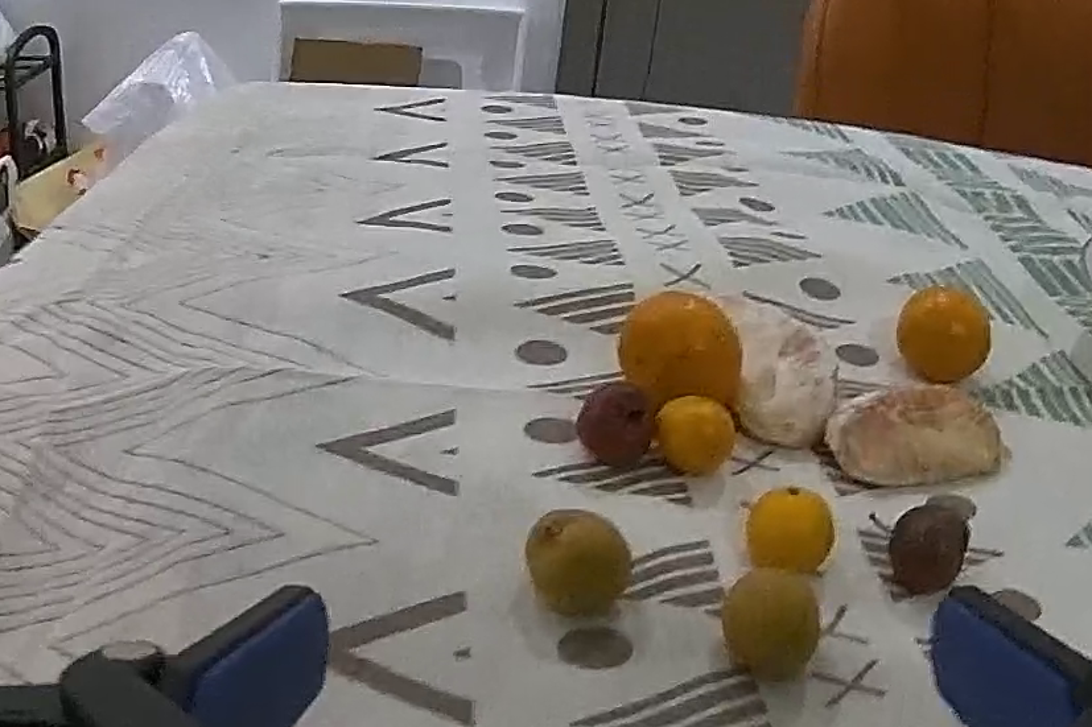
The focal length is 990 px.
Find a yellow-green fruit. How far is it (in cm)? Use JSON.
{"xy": [573, 552], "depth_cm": 24.3}
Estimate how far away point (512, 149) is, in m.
0.538
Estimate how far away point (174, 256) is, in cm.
37.6
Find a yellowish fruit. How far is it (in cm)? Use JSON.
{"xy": [771, 611], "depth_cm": 23.4}
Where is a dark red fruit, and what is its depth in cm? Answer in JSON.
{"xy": [617, 414], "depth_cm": 30.1}
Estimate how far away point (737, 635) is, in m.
0.234
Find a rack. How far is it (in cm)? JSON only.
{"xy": [23, 69], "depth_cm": 153.0}
